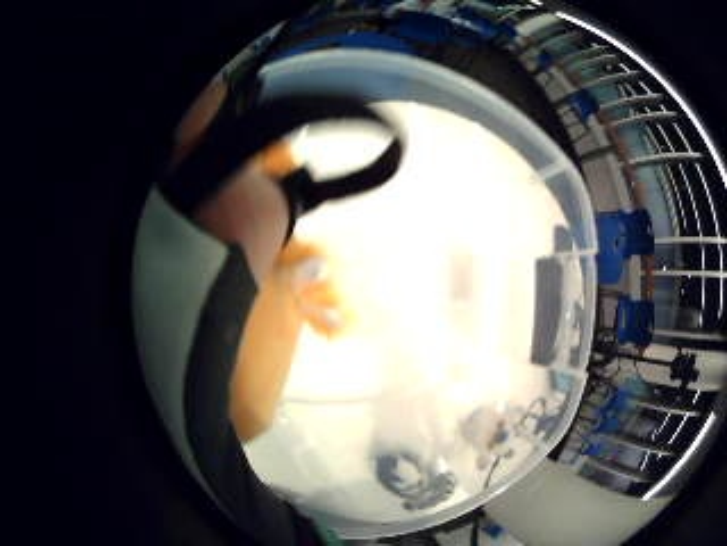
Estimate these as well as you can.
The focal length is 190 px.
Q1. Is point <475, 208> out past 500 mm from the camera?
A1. no

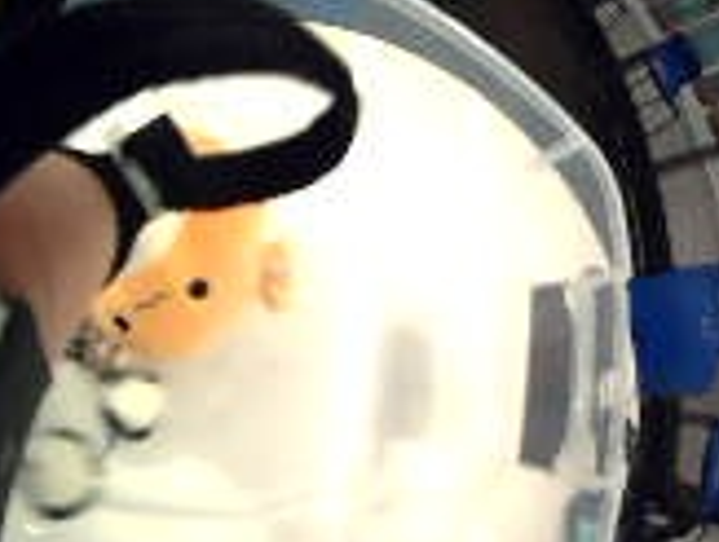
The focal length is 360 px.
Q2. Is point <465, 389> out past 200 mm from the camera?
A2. yes

